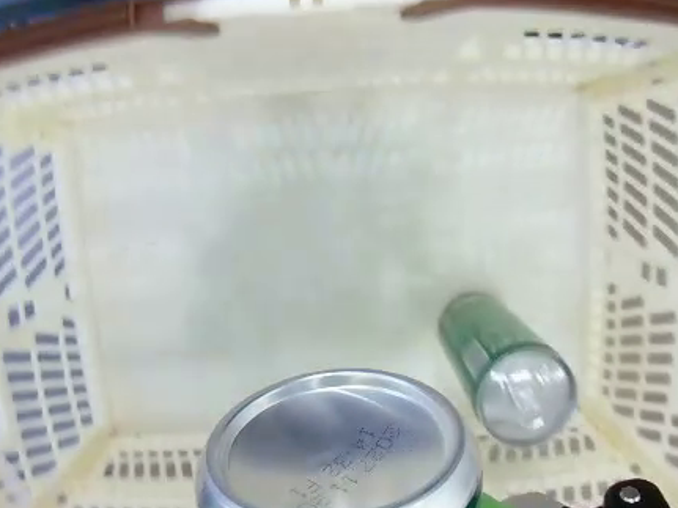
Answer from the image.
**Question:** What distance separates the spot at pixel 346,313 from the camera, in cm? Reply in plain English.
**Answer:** The spot at pixel 346,313 is at a depth of 38.6 cm.

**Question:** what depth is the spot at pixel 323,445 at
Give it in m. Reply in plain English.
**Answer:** Seen from the camera, the spot at pixel 323,445 lies at a depth of 0.109 m.

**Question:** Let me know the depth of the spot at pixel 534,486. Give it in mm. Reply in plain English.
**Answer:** From the lens, the spot at pixel 534,486 is about 300 mm away.

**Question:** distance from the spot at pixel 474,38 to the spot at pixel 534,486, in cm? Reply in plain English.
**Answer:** Taking depth into account, the spot at pixel 474,38 and the spot at pixel 534,486 are 24.3 cm apart.

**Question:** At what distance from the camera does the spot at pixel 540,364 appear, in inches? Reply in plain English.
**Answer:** The spot at pixel 540,364 appears at a camera distance of 10.1 in.

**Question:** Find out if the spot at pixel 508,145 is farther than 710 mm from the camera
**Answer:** no

